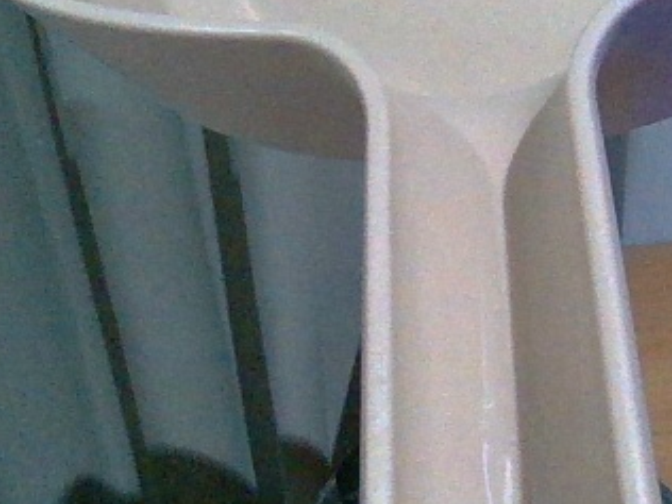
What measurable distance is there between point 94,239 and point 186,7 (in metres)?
0.61

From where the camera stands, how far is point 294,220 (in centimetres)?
77.8

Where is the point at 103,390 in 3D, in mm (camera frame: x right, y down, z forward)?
(-222, 133, 831)

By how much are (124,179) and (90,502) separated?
35.3cm

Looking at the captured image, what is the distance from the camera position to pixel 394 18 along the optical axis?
191 millimetres

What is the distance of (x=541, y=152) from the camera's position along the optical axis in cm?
10.3

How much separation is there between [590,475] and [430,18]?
13.3 centimetres

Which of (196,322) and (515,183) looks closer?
(515,183)

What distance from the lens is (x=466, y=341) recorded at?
0.330ft

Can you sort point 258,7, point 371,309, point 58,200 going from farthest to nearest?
point 58,200 > point 258,7 > point 371,309

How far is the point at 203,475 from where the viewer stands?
886 mm

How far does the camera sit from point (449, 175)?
0.11 meters

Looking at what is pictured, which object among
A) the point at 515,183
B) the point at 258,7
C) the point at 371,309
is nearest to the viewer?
the point at 371,309

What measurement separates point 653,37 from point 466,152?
1.11 inches

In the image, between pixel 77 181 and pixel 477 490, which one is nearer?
pixel 477 490

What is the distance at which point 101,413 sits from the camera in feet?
2.75

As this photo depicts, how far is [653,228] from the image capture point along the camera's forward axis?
826 millimetres

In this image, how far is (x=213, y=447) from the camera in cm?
87.3

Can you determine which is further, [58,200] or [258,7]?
[58,200]

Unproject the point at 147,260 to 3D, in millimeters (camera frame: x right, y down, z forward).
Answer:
(-168, 9, 786)

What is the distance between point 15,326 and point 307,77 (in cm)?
75.2

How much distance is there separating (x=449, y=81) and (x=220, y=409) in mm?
717

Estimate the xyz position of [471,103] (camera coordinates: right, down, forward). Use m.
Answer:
(0.019, -0.021, 0.121)
